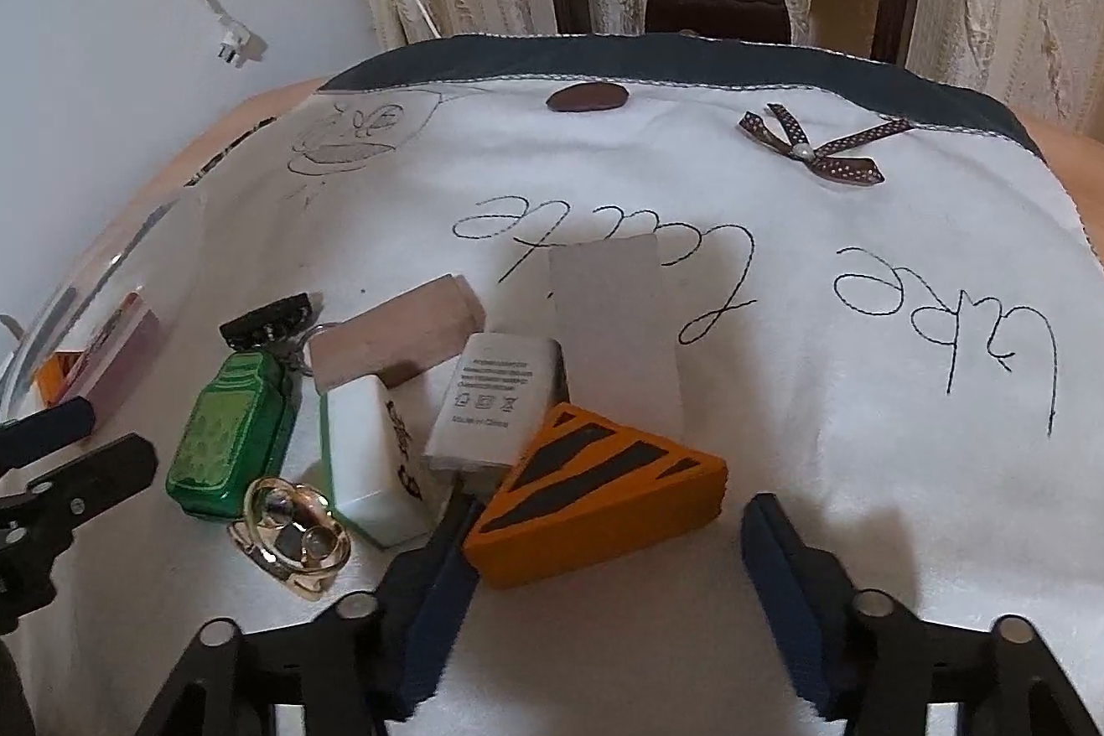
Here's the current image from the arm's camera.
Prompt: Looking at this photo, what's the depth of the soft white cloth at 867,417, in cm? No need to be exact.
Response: around 13 cm

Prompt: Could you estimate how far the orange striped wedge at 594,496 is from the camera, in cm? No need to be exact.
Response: around 10 cm

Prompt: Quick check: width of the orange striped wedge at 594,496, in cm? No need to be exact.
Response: around 5 cm

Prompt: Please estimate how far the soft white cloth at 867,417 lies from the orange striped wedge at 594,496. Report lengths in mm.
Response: around 83 mm

